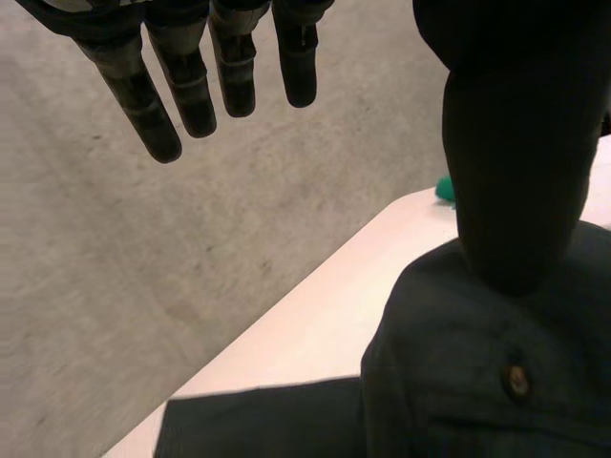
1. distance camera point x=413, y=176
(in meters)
1.07 m
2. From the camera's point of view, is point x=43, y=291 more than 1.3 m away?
No
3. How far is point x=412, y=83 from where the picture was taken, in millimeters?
1125 mm
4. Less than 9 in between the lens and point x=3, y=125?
No
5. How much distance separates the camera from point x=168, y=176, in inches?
27 in
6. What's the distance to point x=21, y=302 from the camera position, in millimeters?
531 mm
